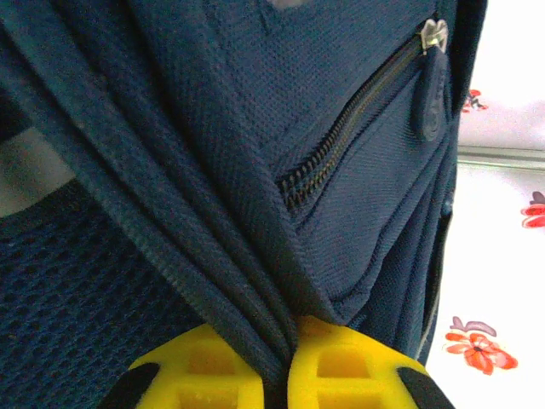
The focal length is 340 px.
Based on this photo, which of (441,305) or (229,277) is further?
(441,305)

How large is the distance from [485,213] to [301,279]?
27.91 inches

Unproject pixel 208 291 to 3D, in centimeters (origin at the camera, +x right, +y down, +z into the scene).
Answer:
(-1.2, 1.6, 6.2)

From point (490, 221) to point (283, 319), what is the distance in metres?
0.71

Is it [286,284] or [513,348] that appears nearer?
[286,284]

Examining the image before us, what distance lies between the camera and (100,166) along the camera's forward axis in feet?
0.18

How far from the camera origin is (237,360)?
0.07 meters

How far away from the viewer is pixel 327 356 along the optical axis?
2.75 inches

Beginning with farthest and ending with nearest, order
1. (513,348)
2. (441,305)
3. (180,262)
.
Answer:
(441,305) → (513,348) → (180,262)

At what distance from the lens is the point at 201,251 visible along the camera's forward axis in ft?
0.20

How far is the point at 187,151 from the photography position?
0.203 ft

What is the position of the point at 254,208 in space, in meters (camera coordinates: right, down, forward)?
(-0.004, 0.001, 0.067)

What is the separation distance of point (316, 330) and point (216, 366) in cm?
2.4

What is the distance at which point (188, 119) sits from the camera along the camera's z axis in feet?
0.20

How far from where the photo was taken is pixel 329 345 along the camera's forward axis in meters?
0.07

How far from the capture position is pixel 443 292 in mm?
651

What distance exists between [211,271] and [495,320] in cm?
70.1
